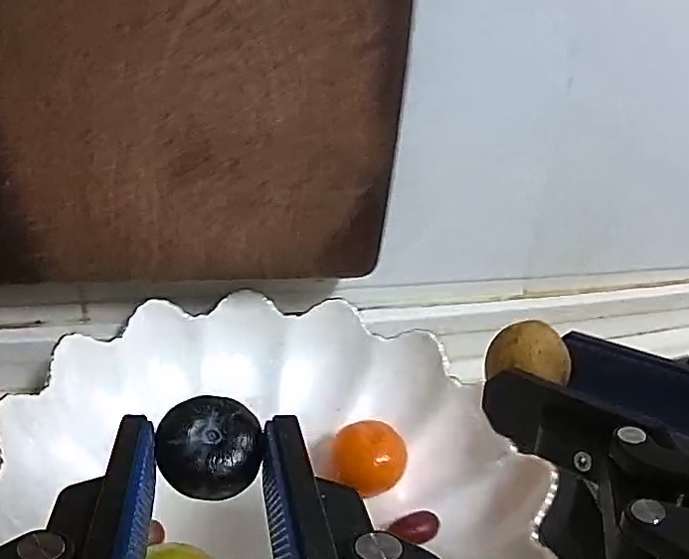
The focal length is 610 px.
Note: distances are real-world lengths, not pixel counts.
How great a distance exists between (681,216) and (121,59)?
498 millimetres

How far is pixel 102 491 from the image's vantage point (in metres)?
0.088

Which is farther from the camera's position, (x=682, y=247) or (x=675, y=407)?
(x=682, y=247)

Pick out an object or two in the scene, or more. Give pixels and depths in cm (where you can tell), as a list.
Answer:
- white scalloped bowl (414, 368): 38.3 cm
- red grape (416, 526)
- dark plum (211, 447): 11.4 cm

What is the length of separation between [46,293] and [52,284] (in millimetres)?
43

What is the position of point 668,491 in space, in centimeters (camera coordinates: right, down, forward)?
(6.8, 4.1, 10.6)

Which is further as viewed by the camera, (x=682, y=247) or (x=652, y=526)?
(x=682, y=247)

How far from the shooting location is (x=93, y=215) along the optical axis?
31.5 cm

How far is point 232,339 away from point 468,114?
21.5cm

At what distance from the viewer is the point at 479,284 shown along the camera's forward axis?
47.3 cm

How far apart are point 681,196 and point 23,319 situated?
21.92 inches

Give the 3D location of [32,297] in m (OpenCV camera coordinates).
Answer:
(-0.202, 0.012, 0.362)

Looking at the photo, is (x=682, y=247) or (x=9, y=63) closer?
(x=9, y=63)

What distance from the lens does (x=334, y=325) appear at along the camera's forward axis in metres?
0.400

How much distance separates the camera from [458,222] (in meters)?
0.436

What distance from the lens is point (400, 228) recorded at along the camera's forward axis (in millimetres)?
423

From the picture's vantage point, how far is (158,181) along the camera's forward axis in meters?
0.318

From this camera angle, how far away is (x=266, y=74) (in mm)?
307
